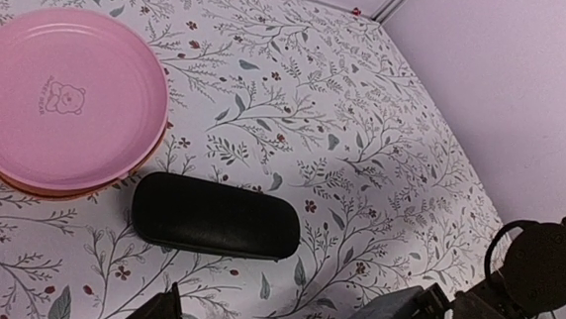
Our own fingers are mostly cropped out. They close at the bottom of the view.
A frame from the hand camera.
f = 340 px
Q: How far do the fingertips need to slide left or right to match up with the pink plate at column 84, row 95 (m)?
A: left by 0.214 m
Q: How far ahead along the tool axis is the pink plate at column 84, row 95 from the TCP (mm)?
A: approximately 194 mm
